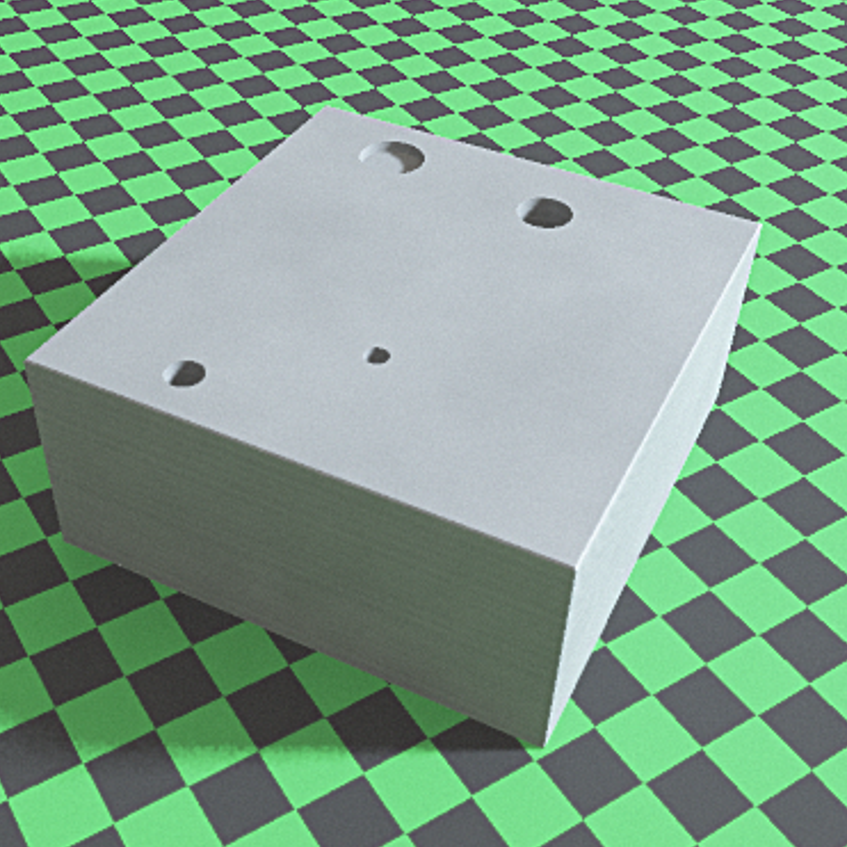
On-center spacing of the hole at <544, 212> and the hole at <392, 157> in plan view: 5 centimeters
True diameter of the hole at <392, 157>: 2 centimeters
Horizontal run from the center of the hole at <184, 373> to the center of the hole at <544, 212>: 11 centimeters
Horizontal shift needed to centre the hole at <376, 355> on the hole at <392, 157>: 9 centimeters
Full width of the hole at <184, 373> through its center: 1 centimeter
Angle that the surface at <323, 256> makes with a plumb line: 90 degrees
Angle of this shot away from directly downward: 48 degrees
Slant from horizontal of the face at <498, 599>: 90 degrees
